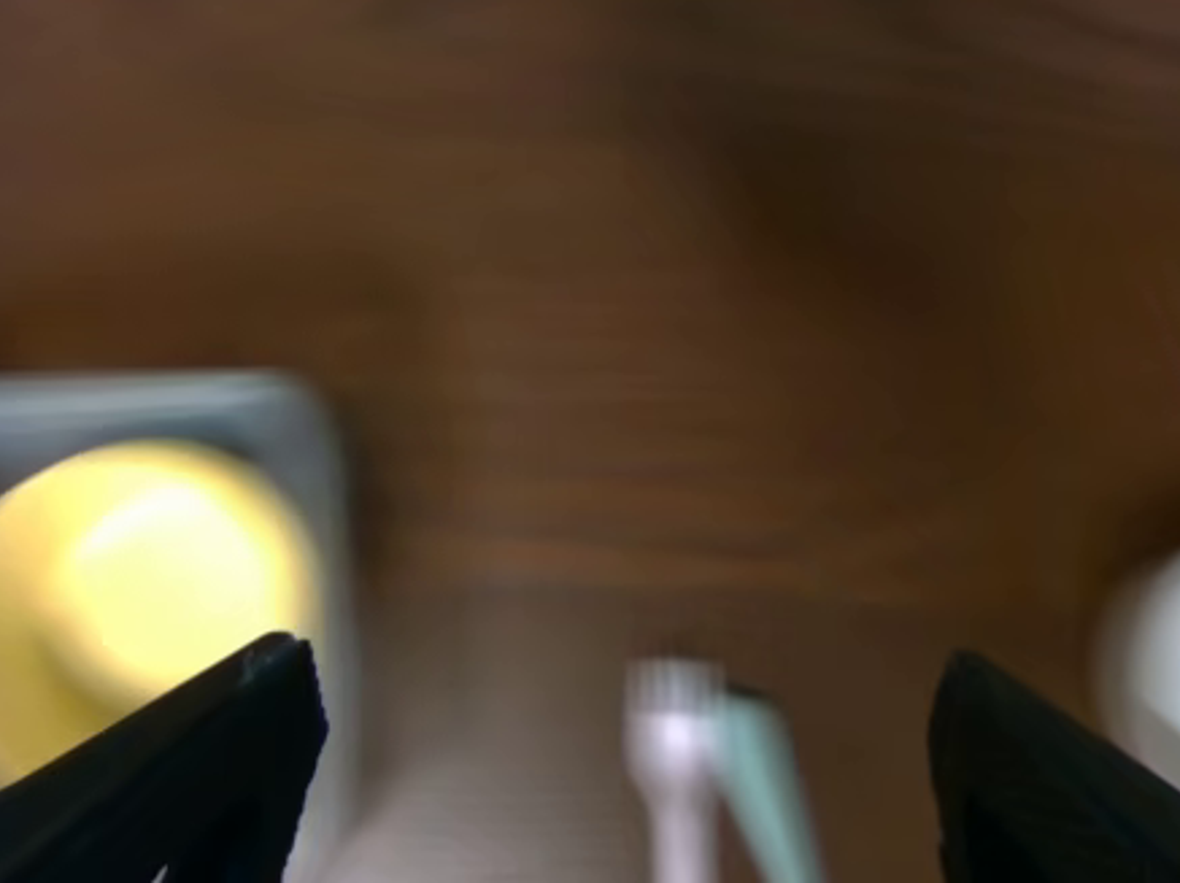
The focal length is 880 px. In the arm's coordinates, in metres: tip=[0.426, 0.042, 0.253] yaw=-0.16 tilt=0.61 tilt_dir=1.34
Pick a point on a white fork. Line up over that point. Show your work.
White fork: at (671, 684)
Going straight down, the gripper lands at: (583, 598)
Offset right in the image ≈ 0.036 m
Offset up in the image ≈ -0.034 m
Image right, in the arm's axes = (cos(yaw), sin(yaw)) = (cos(-0.16), sin(-0.16)) = (0.987, -0.159)
Image up, in the arm's axes = (-sin(yaw), cos(yaw)) = (0.159, 0.987)
Move = offset right · image right + offset up · image up = 0.036 · (0.987, -0.159) + (-0.034) · (0.159, 0.987) = (0.030, -0.039) m
Goal = tip + move = (0.426, 0.042) + (0.030, -0.039) = (0.456, 0.003) m
Distance to move = √(0.030² + (-0.039)²) = 0.049 m
Already lined up (within 0.02 m)? 0.049 ≥ 0.02, so no
